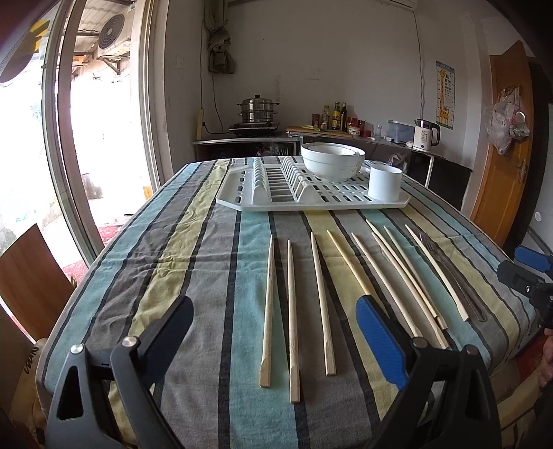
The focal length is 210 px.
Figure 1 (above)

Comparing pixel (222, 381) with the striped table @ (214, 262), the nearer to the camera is pixel (222, 381).
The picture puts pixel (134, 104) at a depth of 877 millimetres.
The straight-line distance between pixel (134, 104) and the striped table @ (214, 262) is 1290 millimetres.
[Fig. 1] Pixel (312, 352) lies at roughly 148 millimetres from the camera.
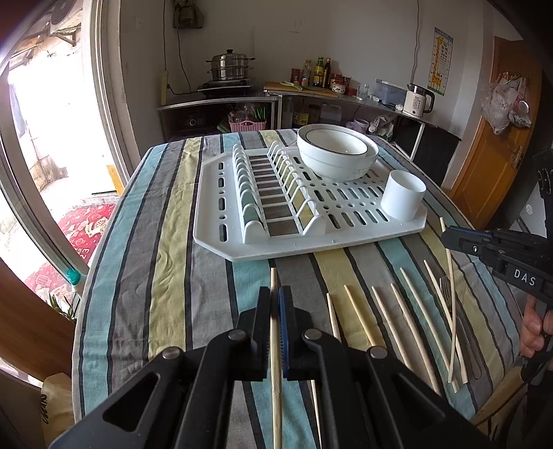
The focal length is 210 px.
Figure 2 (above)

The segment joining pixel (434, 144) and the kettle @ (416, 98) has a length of 676 millimetres.
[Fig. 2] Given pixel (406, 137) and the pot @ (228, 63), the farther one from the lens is pixel (406, 137).
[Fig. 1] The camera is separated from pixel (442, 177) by 1420 millimetres.
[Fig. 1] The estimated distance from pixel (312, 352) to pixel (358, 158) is 405 millimetres.
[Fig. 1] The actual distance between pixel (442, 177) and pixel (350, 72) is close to 1225 millimetres.
